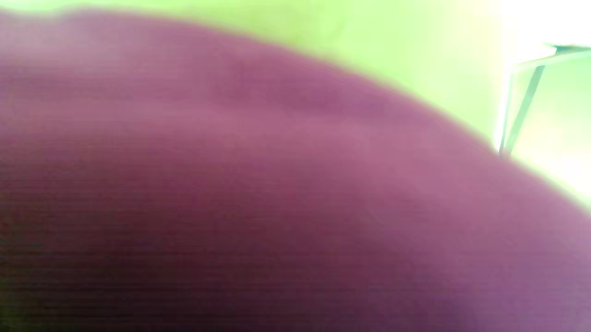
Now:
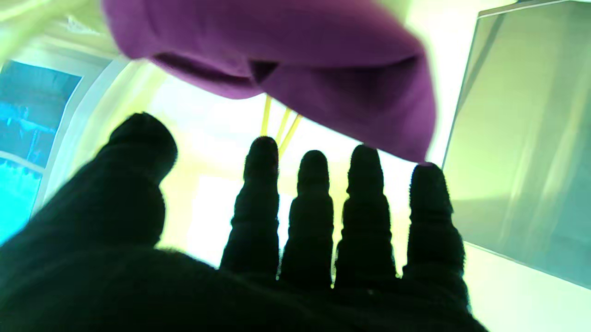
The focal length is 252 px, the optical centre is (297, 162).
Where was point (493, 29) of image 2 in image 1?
[530, 81]
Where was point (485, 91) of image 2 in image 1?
[529, 148]
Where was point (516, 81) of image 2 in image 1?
[566, 137]
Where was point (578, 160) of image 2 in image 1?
out of view
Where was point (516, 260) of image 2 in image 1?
out of view
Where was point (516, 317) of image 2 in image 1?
out of view
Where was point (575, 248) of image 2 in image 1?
out of view
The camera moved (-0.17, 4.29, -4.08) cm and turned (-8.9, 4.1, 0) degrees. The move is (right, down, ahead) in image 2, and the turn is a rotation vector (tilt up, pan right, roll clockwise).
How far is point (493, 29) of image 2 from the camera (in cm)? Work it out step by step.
In image 1: (530, 81)
Lens distortion: small
Without the rotation = (530, 81) rotated by (8.9, -4.1, 0) degrees = (512, 42)
Parallax in x = 512 − 493 = 19 px
Pixels from centre = 512 − 297 = 215 px
Depth = (focal length × move right − pixels from centre × move ahead) / parallax = (252 × (-0.17) − 215 × (-4.08)) / 19 = (-42.84 − (-877.2)) / 19 = 834.36 / 19 = 43.9 cm
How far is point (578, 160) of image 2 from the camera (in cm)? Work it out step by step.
In image 1: out of view, so can't triangulate
Depth by eye ≈ 38.9 cm
